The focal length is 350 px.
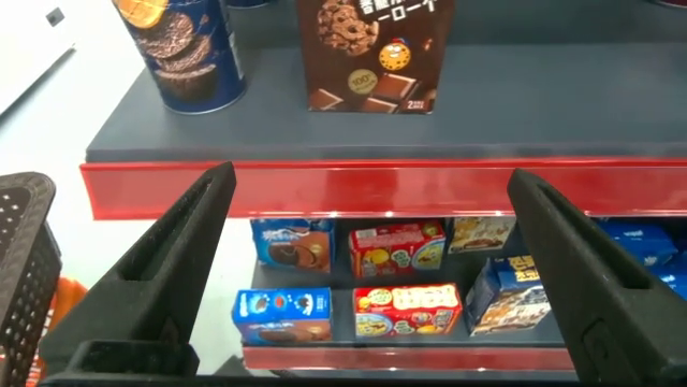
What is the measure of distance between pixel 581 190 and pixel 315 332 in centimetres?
36.8

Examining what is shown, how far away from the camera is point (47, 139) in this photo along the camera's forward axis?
148.5 centimetres

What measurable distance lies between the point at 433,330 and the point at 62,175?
5.142ft

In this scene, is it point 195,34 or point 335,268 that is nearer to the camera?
point 195,34

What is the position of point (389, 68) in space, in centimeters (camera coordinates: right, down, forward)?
(2.8, -7.8, 21.3)

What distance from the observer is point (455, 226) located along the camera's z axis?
547 millimetres

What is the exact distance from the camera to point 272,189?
0.227 metres

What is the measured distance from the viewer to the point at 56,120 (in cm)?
155.0

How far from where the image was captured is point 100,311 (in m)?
0.070

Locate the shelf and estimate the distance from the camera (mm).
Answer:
(538, 129), 229 mm

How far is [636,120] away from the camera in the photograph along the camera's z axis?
9.19 inches

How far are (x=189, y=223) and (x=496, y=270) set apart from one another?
0.407 m

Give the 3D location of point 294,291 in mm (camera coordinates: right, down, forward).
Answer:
(-66, 128, 474)

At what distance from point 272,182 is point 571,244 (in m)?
0.171

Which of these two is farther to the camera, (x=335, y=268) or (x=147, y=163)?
(x=335, y=268)

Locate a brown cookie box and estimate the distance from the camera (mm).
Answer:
(370, 54), 206 mm

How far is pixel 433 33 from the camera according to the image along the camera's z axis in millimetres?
195

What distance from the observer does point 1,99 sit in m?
1.534

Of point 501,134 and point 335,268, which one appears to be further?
point 335,268
